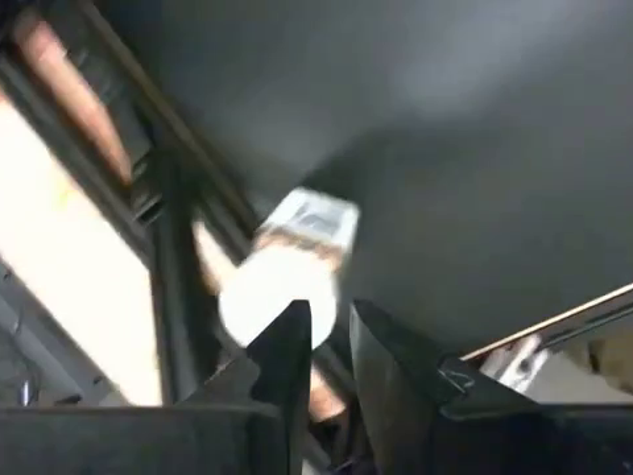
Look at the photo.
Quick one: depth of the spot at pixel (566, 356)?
27.9 centimetres.

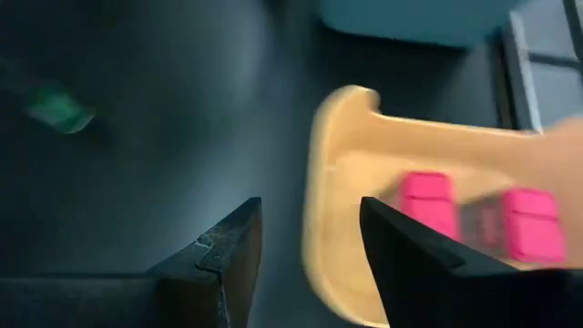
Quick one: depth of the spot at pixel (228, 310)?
6.4 centimetres.

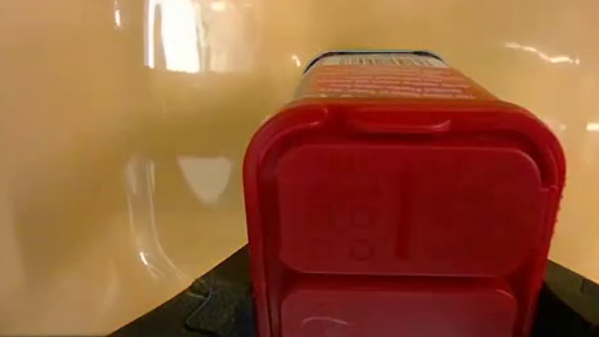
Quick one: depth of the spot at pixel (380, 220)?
6.2 centimetres.

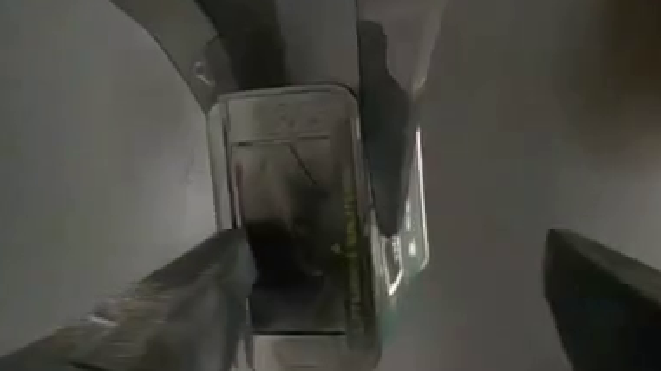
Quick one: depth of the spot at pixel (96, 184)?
27.2 centimetres.

